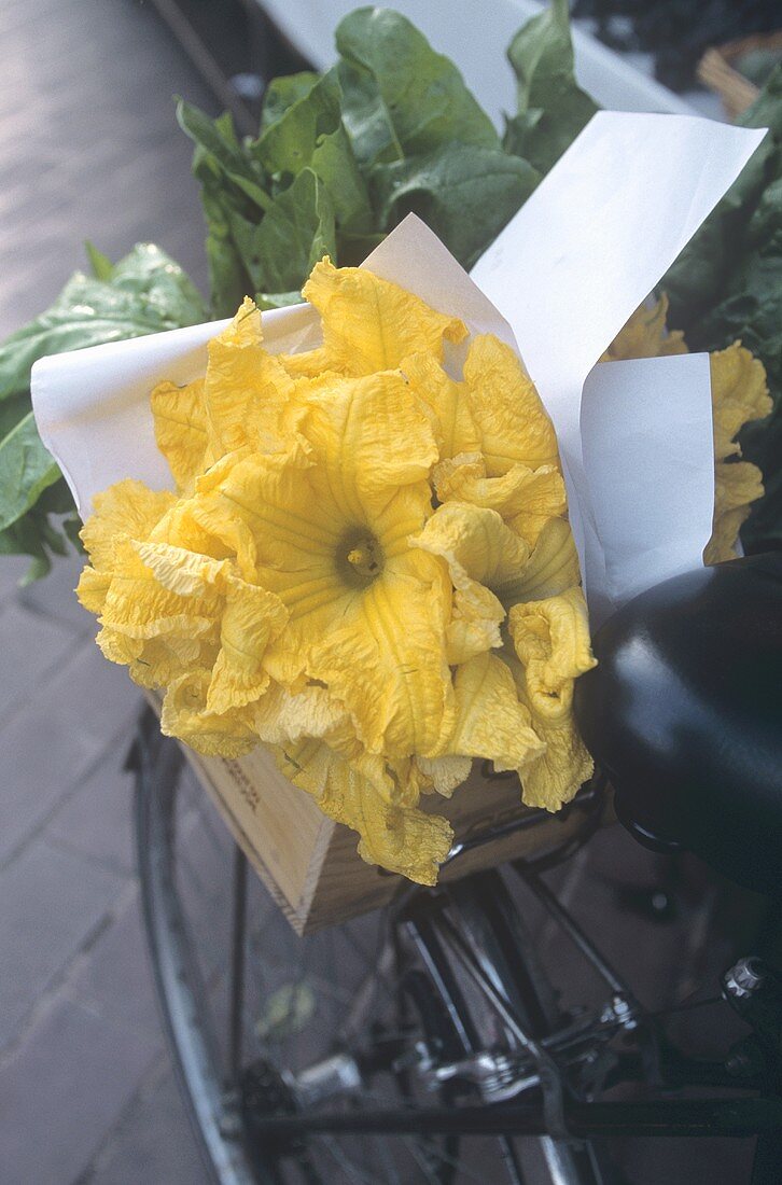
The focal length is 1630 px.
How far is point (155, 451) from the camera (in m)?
0.95
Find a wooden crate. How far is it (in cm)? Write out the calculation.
Pixel: (329, 846)
Edges: (233, 832), (567, 839)
Span in the image = √((567 - 233)² + (839 - 832)²) = 334 px
Physical span ≈ 20.2 cm
Distance = focal length × physical span / span in the image = 1630 × 20.2 / 334 = 98.6 cm
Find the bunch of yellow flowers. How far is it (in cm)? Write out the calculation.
Pixel: (353, 568)
Edges: (249, 303), (434, 880)
Span in the image = √((434 - 249)² + (880 - 303)²) = 606 px
Physical span ≈ 31.4 cm
Distance = focal length × physical span / span in the image = 1630 × 31.4 / 606 = 84.5 cm
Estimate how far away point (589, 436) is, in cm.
88.9
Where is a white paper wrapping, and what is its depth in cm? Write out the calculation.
Pixel: (530, 308)
Edges: (38, 421), (696, 356)
Span in the image = √((696 - 38)² + (421 - 356)²) = 661 px
Physical span ≈ 36.4 cm
Distance = focal length × physical span / span in the image = 1630 × 36.4 / 661 = 89.8 cm
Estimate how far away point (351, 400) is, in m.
0.83
